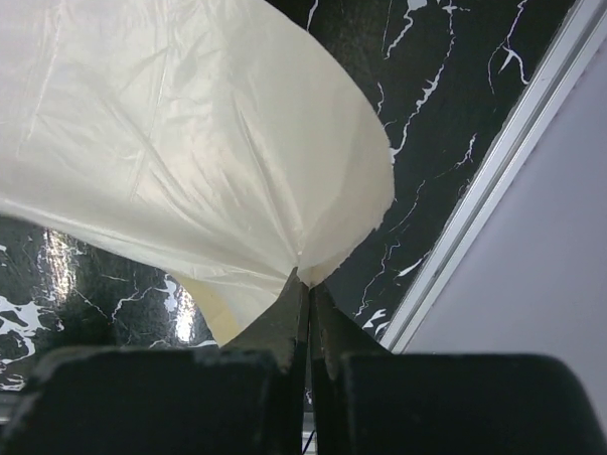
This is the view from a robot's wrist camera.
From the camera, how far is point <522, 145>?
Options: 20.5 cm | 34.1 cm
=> 20.5 cm
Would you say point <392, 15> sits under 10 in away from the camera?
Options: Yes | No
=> Yes
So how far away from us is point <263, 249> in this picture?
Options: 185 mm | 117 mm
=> 185 mm
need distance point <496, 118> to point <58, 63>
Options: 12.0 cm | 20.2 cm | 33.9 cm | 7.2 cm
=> 20.2 cm
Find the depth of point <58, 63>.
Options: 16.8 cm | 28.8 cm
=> 16.8 cm
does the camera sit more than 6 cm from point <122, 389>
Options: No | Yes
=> No
